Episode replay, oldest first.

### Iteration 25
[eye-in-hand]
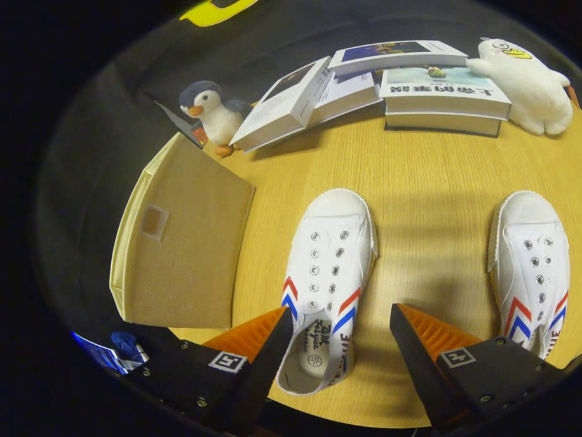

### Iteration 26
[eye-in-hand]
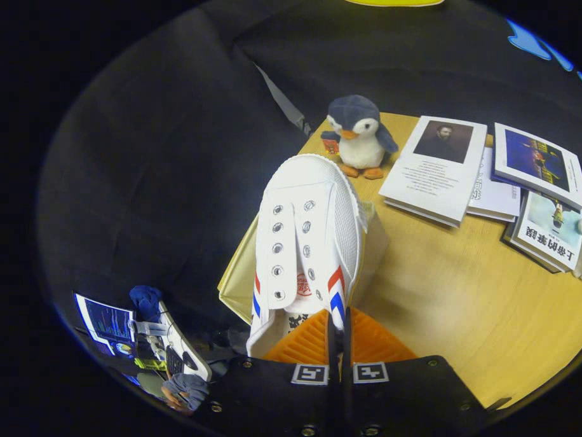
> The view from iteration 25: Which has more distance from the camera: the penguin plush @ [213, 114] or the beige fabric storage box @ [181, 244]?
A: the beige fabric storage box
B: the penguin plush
B
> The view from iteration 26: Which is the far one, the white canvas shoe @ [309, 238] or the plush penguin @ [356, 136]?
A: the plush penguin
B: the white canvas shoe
A
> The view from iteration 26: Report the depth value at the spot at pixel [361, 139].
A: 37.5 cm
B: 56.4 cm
A
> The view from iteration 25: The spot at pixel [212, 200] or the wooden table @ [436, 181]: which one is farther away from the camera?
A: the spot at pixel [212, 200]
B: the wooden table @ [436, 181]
A
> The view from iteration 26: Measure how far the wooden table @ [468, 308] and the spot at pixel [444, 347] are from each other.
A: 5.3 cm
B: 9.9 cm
B
